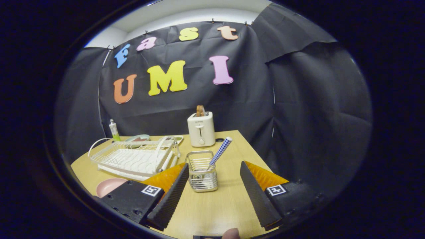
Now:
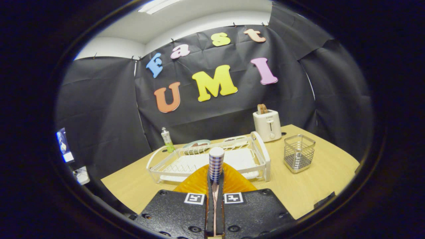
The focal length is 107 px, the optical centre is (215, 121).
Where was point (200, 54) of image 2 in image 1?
[163, 48]
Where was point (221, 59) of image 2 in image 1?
[180, 54]
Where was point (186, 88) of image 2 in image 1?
[141, 81]
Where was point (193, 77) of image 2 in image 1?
[148, 70]
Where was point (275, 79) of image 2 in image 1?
[230, 80]
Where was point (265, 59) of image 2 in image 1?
[226, 57]
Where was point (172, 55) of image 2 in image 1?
[138, 47]
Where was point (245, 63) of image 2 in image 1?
[203, 60]
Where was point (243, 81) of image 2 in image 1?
[195, 79]
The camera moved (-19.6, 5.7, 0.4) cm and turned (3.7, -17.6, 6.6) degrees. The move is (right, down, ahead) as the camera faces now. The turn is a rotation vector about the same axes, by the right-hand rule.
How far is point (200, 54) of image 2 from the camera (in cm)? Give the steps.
Match in image 1: (163, 48)
Lens distortion: too large to triangulate
Depth by eye ≈ 83.8 cm
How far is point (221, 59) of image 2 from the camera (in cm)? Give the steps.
Match in image 1: (180, 54)
Lens distortion: too large to triangulate
Depth by eye ≈ 82.6 cm
